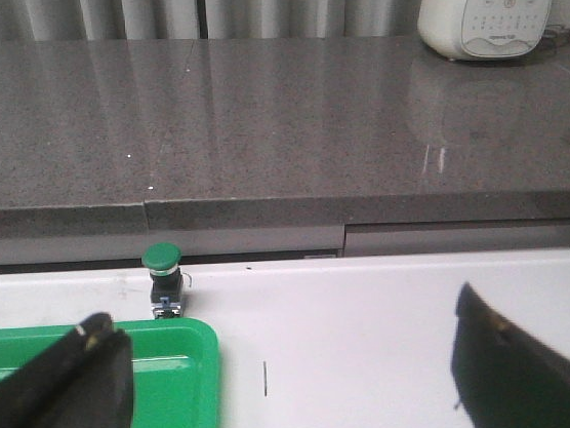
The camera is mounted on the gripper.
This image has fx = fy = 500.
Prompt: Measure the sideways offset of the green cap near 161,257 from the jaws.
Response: Left 12.3 cm

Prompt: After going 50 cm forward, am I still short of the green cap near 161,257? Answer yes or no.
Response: No

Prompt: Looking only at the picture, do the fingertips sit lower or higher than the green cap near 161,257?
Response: Lower

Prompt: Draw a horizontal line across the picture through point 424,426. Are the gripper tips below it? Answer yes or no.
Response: No

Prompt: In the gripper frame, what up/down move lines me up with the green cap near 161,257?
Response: Down 15.4 cm

